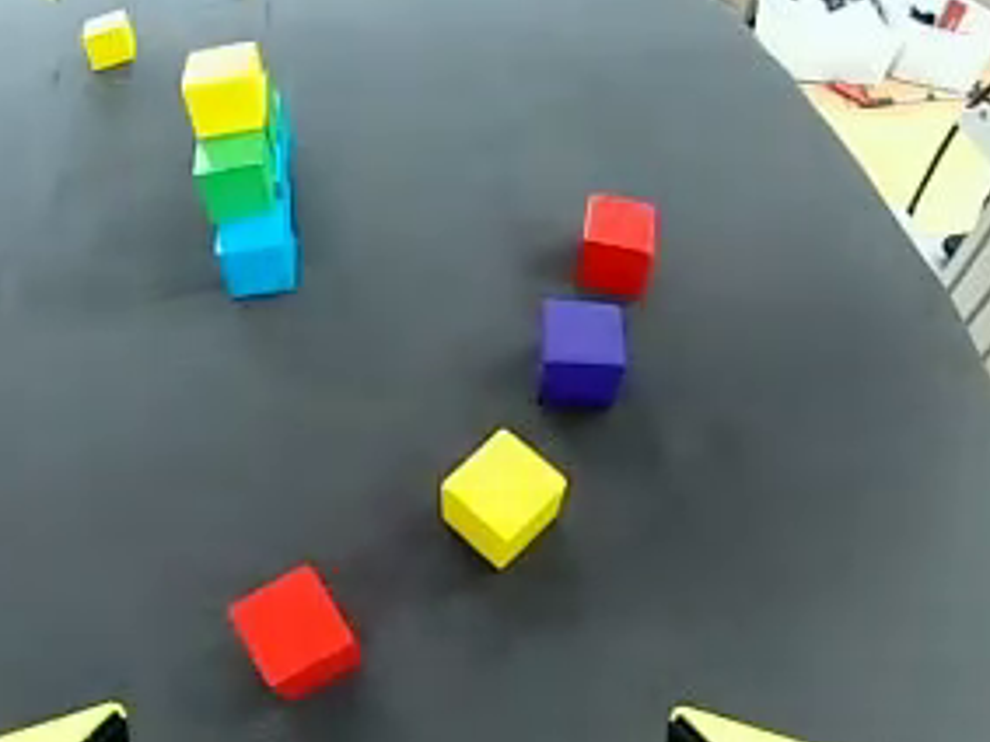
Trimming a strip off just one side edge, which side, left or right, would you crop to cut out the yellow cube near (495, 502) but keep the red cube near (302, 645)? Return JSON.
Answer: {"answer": "right"}
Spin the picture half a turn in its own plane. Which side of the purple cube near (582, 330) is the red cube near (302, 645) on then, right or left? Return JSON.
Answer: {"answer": "right"}
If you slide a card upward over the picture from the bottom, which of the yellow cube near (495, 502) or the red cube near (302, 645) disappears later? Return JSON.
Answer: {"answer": "the yellow cube"}
